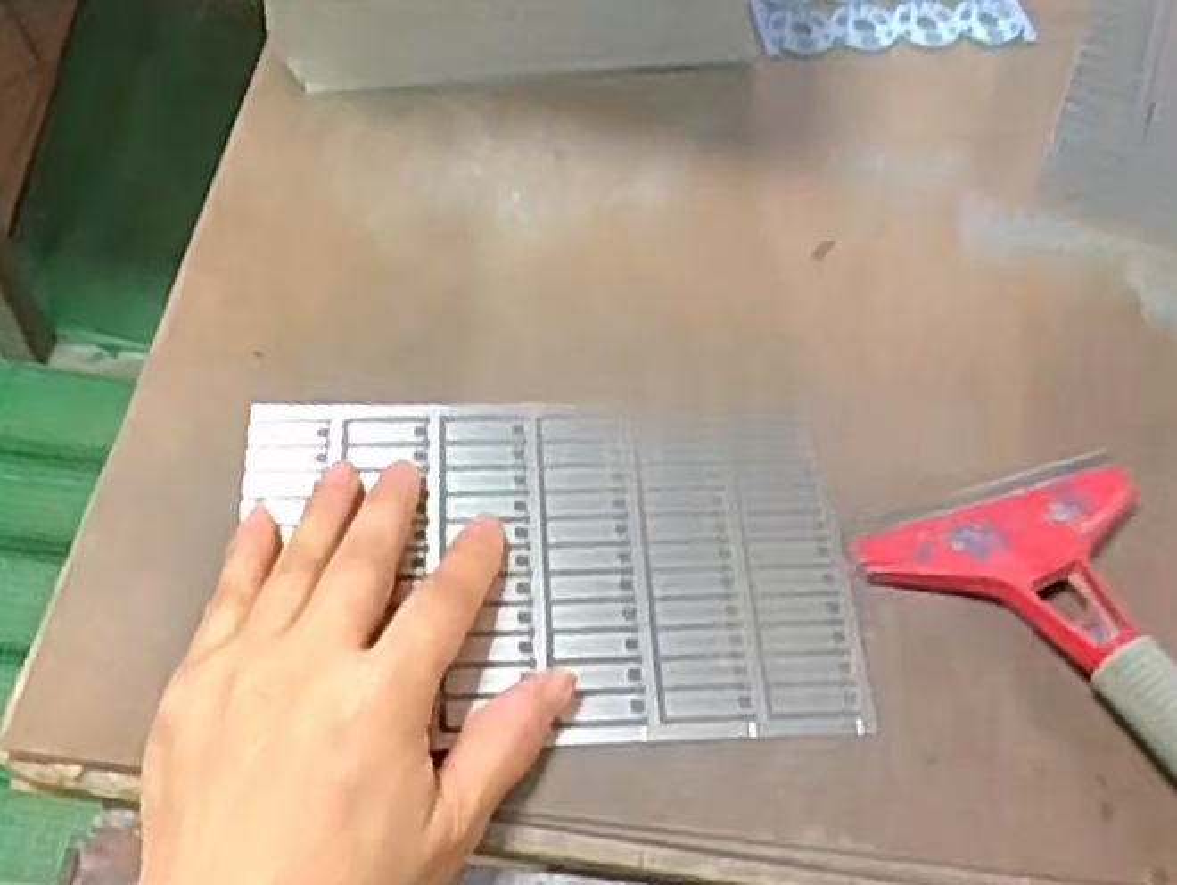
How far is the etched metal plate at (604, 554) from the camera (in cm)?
39.2
